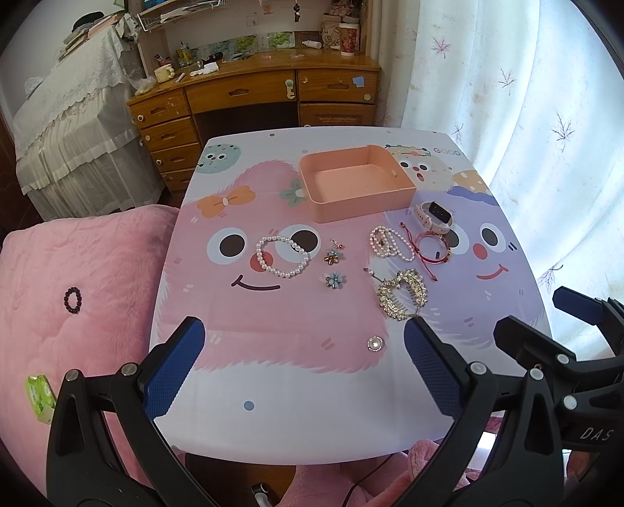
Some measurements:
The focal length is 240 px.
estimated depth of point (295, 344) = 28.0cm
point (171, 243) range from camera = 37.3cm
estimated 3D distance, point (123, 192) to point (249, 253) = 129.1cm
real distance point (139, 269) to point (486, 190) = 87.6cm
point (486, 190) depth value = 42.7cm
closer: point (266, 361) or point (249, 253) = point (266, 361)
